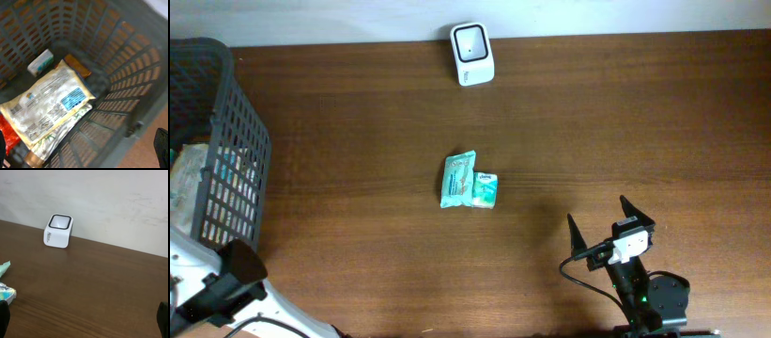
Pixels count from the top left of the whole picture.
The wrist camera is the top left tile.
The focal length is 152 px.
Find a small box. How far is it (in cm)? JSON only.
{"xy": [41, 63], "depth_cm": 40.4}
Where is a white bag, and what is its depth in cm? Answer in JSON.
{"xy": [47, 109], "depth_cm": 37.5}
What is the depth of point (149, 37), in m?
0.255
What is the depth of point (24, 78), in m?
0.439
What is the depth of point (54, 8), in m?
0.334
